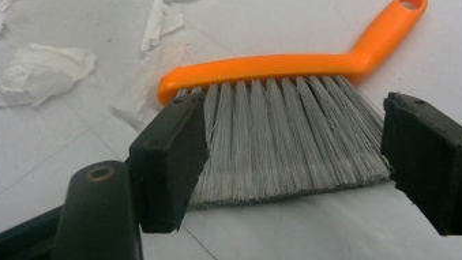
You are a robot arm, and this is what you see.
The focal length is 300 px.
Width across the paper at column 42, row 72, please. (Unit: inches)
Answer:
2.0in
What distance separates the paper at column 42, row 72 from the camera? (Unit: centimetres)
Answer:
17.6cm
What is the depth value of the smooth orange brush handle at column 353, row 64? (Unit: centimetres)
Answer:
17.3cm
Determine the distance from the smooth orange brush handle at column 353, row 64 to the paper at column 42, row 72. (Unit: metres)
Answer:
0.185m
